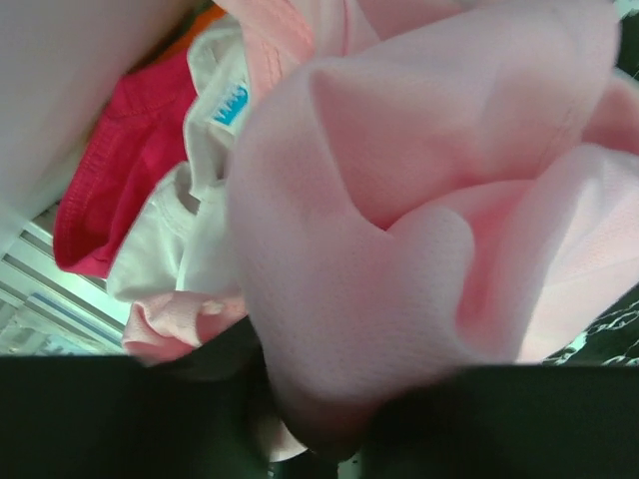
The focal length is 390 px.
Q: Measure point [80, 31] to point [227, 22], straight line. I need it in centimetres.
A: That's roughly 5.5 cm.
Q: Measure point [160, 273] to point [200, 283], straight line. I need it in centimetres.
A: That's roughly 2.8 cm.
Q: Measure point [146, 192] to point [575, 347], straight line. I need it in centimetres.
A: That's roughly 34.6 cm.
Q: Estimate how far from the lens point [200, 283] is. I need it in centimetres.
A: Its depth is about 18.2 cm.
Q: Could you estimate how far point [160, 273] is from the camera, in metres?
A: Depth: 0.196 m.
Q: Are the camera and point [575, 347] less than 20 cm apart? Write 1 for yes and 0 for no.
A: 0
